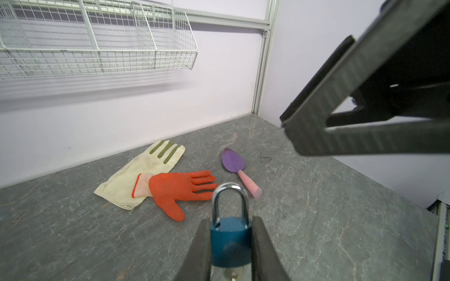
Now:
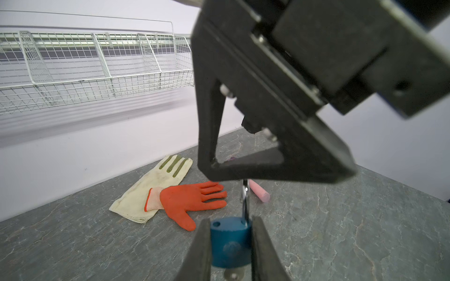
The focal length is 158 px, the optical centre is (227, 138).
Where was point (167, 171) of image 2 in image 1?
[158, 156]
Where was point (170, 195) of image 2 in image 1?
[159, 182]
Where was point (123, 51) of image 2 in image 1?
[115, 20]
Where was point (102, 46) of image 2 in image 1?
[89, 12]
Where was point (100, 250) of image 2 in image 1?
[83, 235]
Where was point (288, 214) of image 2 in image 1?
[278, 211]
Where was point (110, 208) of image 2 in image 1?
[95, 191]
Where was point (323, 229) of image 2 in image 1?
[310, 228]
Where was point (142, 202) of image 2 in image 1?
[130, 188]
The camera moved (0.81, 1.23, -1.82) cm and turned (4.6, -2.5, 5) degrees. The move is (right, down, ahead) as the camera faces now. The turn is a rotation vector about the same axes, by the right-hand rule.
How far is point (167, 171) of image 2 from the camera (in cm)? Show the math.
Match in image 1: (158, 156)
Lens distortion: small
Without the rotation = (158, 156) rotated by (-4.6, 2.5, -5) degrees = (168, 174)
Disparity in y = 174 - 171 = 3 px, too small to triangulate
Depth ≈ 53.4 cm
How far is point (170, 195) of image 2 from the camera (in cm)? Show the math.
Match in image 1: (159, 182)
Lens distortion: small
Without the rotation = (159, 182) rotated by (-4.6, 2.5, -5) degrees = (170, 201)
Disparity in y = 201 - 195 = 6 px, too small to triangulate
Depth ≈ 42.3 cm
